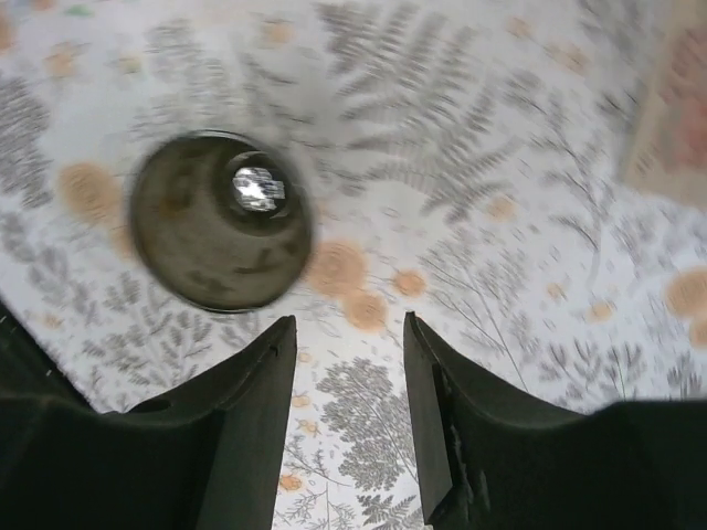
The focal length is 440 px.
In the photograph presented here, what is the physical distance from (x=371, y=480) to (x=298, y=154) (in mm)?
292

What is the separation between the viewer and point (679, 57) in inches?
9.28

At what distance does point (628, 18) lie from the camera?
0.817ft

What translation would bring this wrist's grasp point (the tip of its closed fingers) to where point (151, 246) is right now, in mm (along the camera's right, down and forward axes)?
(-98, -30, 64)

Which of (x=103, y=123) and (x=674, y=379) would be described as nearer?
(x=103, y=123)

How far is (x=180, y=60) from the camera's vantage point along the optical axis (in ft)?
0.84

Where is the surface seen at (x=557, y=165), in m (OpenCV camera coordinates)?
(0.133, -0.068, 0.282)

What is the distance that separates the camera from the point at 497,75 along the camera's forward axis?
0.856ft

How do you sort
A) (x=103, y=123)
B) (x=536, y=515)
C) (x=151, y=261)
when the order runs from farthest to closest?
1. (x=103, y=123)
2. (x=151, y=261)
3. (x=536, y=515)

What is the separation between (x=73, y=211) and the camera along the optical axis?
0.963 ft

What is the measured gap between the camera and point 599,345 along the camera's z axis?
335mm

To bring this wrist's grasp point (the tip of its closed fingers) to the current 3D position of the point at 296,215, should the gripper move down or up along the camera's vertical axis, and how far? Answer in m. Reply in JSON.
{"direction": "up", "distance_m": 0.055}

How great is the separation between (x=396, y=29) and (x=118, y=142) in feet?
0.61

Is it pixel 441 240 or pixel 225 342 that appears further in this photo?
pixel 225 342

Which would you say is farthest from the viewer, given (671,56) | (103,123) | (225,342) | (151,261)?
(225,342)

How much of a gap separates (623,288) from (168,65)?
34.3 cm

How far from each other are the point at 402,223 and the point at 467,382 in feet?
0.71

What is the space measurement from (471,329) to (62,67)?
1.053ft

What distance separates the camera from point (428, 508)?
4.14 inches

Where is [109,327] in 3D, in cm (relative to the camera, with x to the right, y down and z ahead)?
(-18.6, 4.4, 32.9)

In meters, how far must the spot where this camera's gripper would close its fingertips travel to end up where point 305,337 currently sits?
0.19

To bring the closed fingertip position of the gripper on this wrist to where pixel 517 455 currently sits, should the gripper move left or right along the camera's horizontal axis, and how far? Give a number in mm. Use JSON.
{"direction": "right", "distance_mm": 20}

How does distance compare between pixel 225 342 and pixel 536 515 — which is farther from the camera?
pixel 225 342

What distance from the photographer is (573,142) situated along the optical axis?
0.28 m

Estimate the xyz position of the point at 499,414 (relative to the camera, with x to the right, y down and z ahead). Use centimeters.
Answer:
(2.3, 2.3, 7.0)

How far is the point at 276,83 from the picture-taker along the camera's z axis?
0.26 metres

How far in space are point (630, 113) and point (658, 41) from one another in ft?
0.13
